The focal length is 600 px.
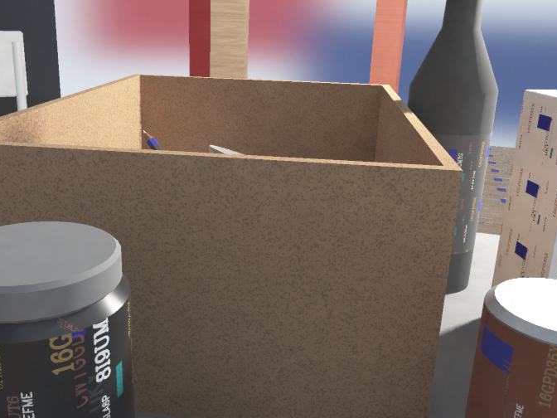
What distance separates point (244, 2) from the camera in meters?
1.821

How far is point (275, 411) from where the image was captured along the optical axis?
1.225ft

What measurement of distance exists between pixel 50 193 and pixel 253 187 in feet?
0.385

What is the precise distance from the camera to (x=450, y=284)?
0.568 meters

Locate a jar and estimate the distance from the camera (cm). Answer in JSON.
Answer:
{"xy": [33, 323], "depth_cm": 21.5}

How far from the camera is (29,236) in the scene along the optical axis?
0.255 metres

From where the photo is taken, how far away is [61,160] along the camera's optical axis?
33.4 centimetres

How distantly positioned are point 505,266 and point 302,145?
294 millimetres

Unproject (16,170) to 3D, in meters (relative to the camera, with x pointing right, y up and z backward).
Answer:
(-0.150, 0.022, -0.337)

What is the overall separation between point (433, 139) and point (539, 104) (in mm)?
114

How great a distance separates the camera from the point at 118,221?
0.342 meters

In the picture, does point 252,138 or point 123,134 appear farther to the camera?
point 252,138

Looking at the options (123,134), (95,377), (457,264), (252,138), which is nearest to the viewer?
(95,377)

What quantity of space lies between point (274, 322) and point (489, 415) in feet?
0.412

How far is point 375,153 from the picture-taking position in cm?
71.1

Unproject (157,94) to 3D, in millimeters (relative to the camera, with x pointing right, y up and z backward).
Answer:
(-144, 136, -713)

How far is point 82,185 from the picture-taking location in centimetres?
33.7
